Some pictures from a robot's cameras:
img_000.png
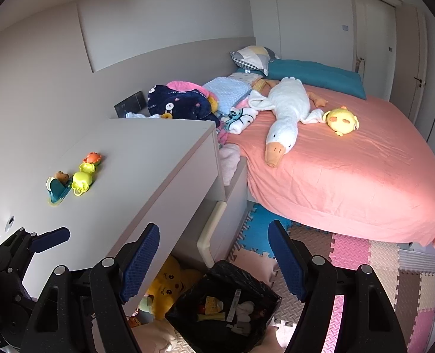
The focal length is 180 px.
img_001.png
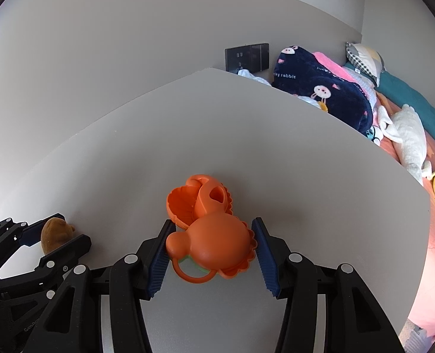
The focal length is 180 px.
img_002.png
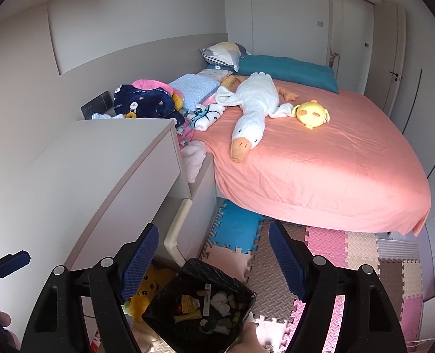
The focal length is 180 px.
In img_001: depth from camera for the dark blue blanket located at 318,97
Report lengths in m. 0.355 metres
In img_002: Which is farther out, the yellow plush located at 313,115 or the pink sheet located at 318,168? the yellow plush
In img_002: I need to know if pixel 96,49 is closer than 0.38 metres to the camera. no
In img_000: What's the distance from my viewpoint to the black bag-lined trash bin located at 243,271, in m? 0.655 metres
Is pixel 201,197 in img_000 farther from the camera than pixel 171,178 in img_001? yes
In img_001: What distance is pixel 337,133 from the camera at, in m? 0.199 metres
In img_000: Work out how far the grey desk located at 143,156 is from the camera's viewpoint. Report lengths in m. 0.386 metres
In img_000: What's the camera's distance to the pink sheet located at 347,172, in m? 0.663 metres
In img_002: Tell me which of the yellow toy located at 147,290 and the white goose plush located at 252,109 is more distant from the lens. the white goose plush
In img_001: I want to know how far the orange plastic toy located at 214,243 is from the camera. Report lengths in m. 0.089 metres
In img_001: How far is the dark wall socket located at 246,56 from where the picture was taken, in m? 0.390 metres
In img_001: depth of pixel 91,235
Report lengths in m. 0.132 metres
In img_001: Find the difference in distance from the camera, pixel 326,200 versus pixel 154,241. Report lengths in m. 0.051 metres
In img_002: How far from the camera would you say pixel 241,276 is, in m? 0.824 metres
